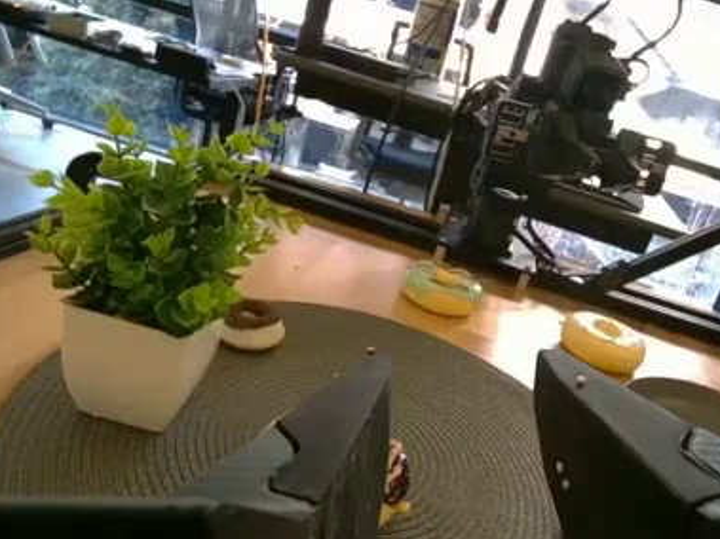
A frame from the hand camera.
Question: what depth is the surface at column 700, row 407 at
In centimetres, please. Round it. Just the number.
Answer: 54

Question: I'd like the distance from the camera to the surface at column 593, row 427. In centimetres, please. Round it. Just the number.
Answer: 8

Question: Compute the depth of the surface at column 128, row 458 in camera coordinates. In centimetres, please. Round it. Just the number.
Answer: 34

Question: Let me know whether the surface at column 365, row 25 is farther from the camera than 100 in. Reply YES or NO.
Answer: NO

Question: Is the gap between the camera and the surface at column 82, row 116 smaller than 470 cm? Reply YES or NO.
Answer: YES

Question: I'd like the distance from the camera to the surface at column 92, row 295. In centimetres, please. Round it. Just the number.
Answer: 31

